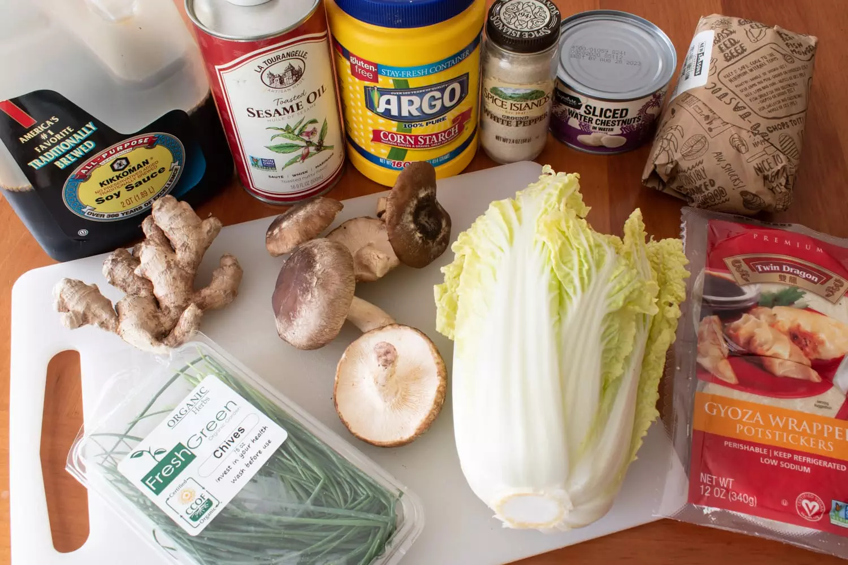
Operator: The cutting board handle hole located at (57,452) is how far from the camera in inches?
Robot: 19.4
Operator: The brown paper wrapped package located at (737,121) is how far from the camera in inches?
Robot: 20.5
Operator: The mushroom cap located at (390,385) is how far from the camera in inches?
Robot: 18.3
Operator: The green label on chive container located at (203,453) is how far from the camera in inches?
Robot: 17.6
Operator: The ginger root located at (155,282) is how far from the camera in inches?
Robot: 19.8
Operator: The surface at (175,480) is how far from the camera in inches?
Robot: 17.4
